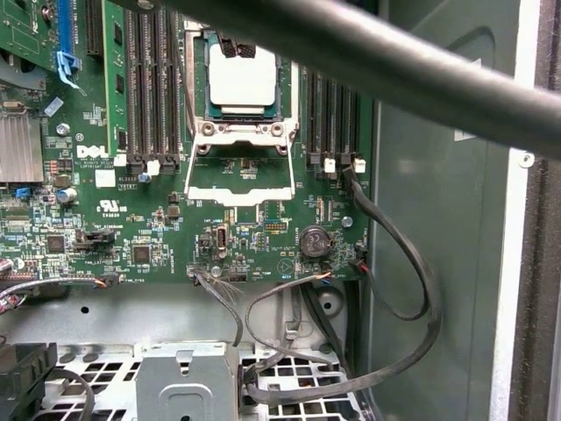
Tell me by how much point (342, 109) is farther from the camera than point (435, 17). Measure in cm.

7.4 cm

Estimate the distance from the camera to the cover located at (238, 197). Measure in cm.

19.1 cm

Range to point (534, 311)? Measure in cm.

11.3 cm

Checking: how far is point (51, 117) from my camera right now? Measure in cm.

22.7 cm

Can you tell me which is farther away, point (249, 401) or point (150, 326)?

Point (150, 326)

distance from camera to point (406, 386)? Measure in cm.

19.7 cm

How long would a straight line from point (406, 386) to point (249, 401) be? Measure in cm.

9.2 cm

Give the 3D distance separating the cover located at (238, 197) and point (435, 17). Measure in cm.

13.1 cm

